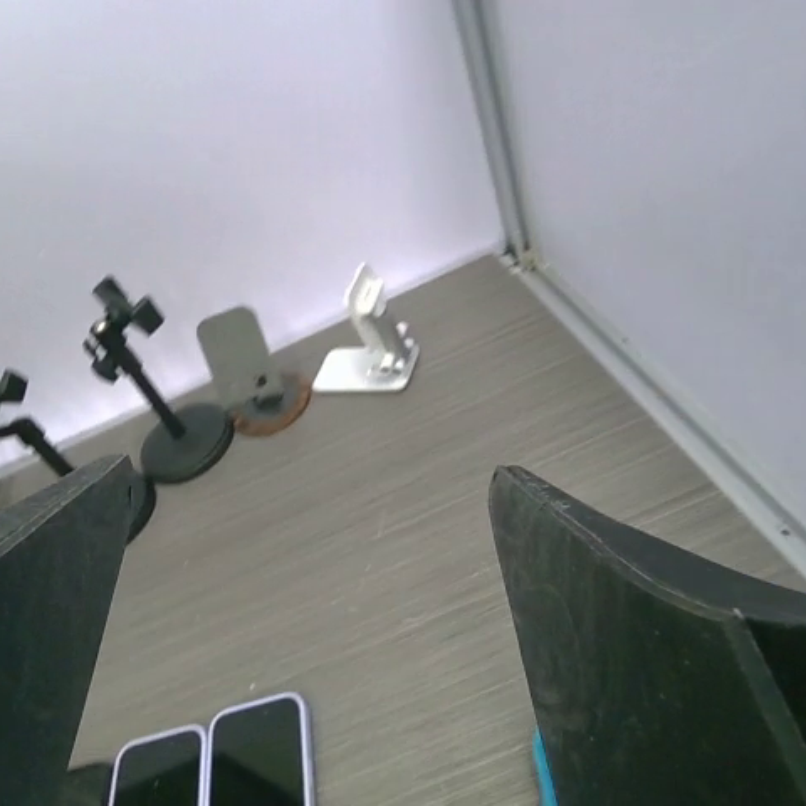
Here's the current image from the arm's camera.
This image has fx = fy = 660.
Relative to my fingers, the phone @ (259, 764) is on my left.
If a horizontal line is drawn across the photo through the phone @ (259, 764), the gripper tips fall above it.
